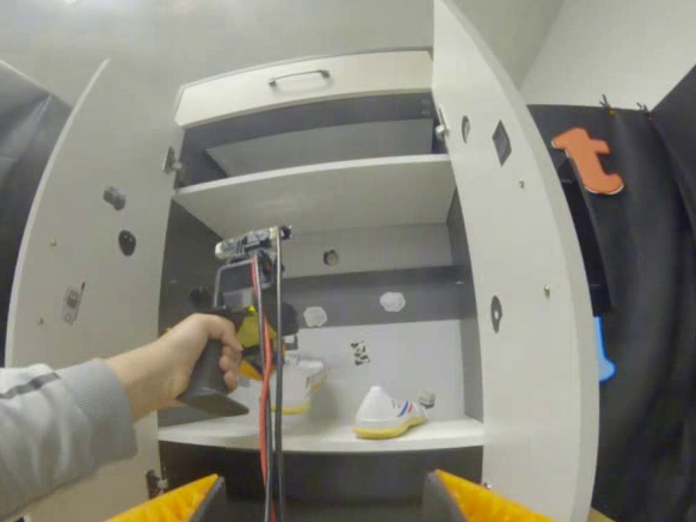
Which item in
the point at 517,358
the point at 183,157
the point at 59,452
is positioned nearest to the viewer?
the point at 59,452

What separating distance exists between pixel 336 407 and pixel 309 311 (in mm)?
244

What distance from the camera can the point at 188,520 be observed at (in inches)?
3.53

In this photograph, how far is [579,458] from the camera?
17.1cm

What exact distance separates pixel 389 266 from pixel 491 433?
507mm

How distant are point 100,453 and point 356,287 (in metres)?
0.66

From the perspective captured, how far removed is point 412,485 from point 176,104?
962 millimetres

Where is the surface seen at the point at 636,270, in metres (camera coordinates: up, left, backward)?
(0.012, -0.814, -0.854)

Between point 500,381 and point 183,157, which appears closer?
point 500,381

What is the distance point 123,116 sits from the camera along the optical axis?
1.590 ft

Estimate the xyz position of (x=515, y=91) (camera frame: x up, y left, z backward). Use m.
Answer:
(0.177, -0.149, -0.288)

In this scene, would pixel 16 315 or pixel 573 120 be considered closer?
pixel 16 315

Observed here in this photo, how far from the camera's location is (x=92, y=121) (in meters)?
0.41

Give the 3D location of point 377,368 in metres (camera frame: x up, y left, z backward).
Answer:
(-0.247, -0.063, -0.746)

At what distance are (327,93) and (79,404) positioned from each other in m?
0.66

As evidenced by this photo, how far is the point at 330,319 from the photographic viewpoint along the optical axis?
2.636 ft

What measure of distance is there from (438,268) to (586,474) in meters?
0.66

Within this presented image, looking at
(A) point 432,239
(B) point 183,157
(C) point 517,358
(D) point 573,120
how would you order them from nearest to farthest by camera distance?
(C) point 517,358, (B) point 183,157, (A) point 432,239, (D) point 573,120

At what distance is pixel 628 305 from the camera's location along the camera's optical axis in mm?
835

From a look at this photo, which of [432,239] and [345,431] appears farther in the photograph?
[432,239]

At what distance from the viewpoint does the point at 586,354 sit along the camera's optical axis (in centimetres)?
19.6

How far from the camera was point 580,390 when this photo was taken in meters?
0.19

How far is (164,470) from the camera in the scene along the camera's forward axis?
0.45 m
